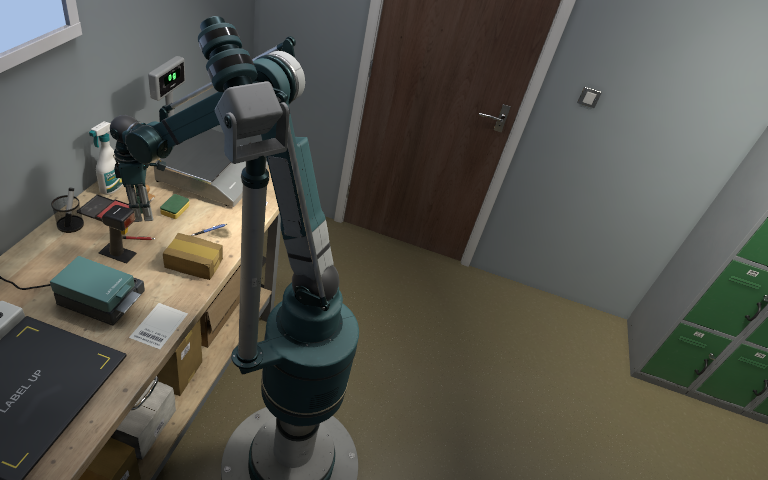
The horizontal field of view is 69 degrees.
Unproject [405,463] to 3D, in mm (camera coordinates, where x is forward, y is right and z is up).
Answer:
(2458, 94, -978)

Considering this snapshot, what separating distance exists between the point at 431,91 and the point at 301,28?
0.74 meters

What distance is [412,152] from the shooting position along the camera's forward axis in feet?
10.28

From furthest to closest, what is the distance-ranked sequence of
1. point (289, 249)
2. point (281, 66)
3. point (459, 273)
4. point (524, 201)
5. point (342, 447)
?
1. point (459, 273)
2. point (524, 201)
3. point (342, 447)
4. point (289, 249)
5. point (281, 66)

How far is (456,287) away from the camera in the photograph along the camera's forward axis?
3.34 m

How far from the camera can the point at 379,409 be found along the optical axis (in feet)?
8.64

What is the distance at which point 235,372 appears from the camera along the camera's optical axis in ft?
8.64

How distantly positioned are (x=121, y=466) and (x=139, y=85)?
54.02 inches

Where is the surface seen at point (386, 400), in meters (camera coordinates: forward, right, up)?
(2.675, 0.012, -0.765)

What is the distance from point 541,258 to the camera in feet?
10.88

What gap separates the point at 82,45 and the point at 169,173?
0.51m

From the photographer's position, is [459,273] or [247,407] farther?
[459,273]

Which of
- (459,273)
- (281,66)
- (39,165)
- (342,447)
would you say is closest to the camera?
(281,66)

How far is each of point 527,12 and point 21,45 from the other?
197.5 cm

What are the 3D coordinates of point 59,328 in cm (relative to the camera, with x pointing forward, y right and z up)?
(159.0, -91.9, -25.1)

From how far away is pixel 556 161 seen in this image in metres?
2.92

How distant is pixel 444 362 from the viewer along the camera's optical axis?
9.539 feet

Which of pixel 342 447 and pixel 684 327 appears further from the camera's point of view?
pixel 684 327

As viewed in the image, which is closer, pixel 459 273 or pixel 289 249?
pixel 289 249

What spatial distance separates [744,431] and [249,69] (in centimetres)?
312.5

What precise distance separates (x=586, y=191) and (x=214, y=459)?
221.7 cm

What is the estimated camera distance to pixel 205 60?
258.0cm

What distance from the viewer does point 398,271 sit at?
3347mm
